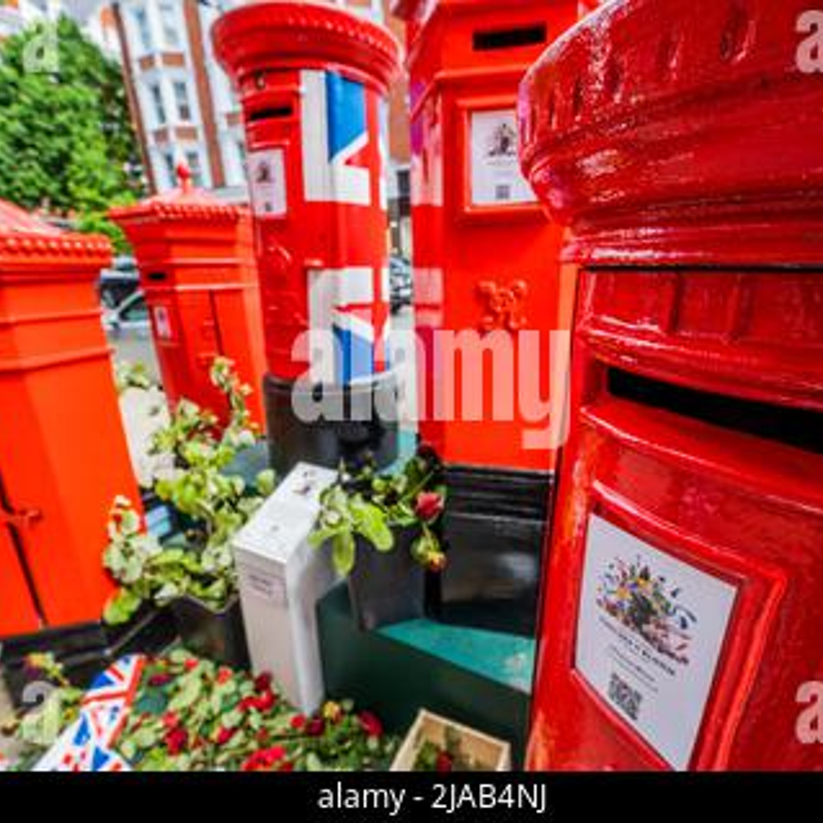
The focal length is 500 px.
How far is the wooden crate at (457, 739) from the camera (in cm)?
150.4
